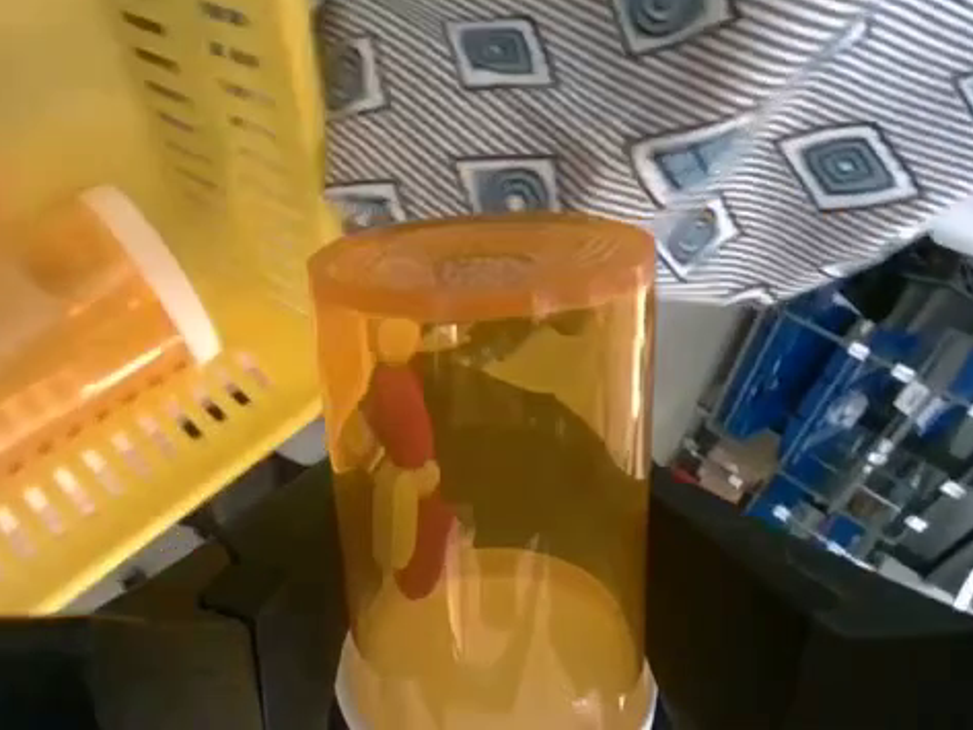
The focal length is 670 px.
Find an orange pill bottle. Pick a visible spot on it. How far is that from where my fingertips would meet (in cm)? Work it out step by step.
Where the fingertips would meet: pixel (489, 482), depth ≈ 11.0 cm
Orange pill bottle: pixel (484, 484), depth ≈ 7.0 cm
Forward = object depth - fingertip depth = 7.0 - 11.0 = -4.0 cm
Right of the fingertips ≈ -0.4 cm
Down from the fingertips ≈ -0.7 cm
Total distance = √(forward² + right² + down²) = √((-4.0)² + (-0.4)² + (-0.7)²) = 4.1 cm
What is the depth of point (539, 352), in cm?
6.7
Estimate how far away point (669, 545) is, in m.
0.081
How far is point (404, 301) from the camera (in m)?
0.067
